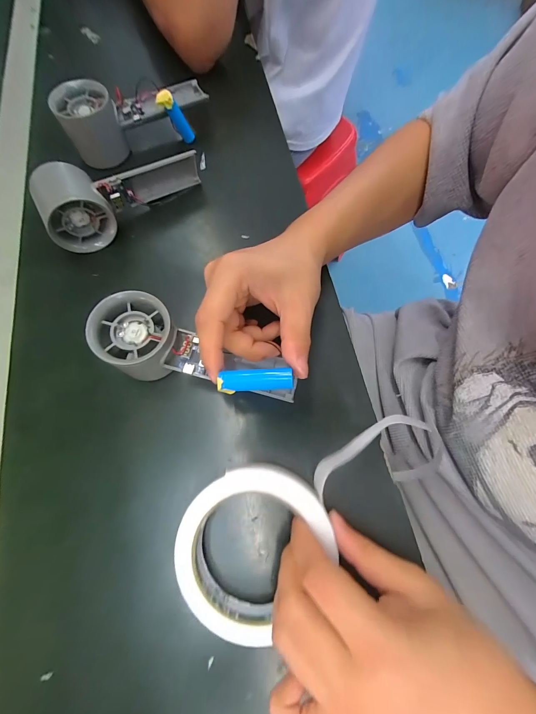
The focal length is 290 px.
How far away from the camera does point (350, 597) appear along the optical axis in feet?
0.480

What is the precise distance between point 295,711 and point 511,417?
10.58 inches

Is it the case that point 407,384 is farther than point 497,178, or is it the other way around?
point 407,384

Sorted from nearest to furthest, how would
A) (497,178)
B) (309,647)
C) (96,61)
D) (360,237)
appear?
(309,647), (497,178), (360,237), (96,61)

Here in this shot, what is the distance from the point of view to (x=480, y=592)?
12.80 inches

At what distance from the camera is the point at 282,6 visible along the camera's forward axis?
0.411 metres

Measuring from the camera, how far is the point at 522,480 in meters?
0.257

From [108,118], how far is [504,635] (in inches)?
26.83

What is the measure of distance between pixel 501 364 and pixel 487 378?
0.057ft

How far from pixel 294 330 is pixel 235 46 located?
42.7cm

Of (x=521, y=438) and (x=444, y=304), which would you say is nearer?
(x=521, y=438)

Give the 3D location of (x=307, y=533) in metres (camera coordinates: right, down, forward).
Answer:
(0.025, 0.109, 0.178)

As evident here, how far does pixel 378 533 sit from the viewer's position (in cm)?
23.5

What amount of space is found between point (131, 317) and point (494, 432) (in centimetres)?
33.5

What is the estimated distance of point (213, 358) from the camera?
0.621 feet

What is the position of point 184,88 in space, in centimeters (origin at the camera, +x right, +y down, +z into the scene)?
(-9.6, -30.7, 32.9)

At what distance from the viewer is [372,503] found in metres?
0.247

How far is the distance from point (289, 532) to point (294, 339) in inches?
5.07

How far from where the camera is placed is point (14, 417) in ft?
0.781

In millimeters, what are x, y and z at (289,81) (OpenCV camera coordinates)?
(38, -482, 503)

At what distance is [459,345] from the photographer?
11.05 inches

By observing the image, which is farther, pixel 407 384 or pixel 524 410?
pixel 407 384

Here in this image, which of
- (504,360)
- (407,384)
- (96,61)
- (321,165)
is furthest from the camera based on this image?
(321,165)
